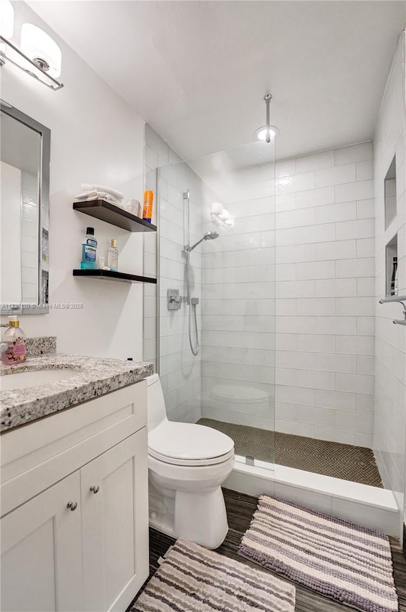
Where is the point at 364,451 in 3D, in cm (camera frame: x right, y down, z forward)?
(126, 114, 227)

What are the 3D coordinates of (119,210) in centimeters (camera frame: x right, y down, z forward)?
(-43, -50, 151)

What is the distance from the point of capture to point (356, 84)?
1729 millimetres

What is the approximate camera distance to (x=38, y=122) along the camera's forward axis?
1.29 metres

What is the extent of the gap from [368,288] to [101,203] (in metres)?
2.10

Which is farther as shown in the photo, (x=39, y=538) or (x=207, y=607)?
(x=207, y=607)

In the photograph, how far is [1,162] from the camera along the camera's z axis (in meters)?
1.13

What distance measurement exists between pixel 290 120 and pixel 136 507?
8.04 ft

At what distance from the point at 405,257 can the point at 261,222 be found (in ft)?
2.82

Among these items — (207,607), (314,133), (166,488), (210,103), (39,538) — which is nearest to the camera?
(39,538)

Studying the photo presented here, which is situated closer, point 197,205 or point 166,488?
point 166,488

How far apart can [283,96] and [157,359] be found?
1950 mm

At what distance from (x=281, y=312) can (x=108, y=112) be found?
6.53 feet

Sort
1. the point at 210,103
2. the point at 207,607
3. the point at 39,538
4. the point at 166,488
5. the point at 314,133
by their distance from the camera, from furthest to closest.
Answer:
the point at 314,133 > the point at 210,103 > the point at 166,488 > the point at 207,607 > the point at 39,538

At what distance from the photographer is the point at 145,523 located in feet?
3.63

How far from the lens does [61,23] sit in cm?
137

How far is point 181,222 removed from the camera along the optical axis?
220cm

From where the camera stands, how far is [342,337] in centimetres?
243

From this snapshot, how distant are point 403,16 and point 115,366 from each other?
200cm

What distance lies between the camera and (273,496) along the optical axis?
1729 mm

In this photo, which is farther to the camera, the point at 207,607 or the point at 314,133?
the point at 314,133

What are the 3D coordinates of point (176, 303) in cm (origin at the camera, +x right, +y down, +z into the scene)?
(-21, -2, 222)

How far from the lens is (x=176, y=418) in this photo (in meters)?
2.18
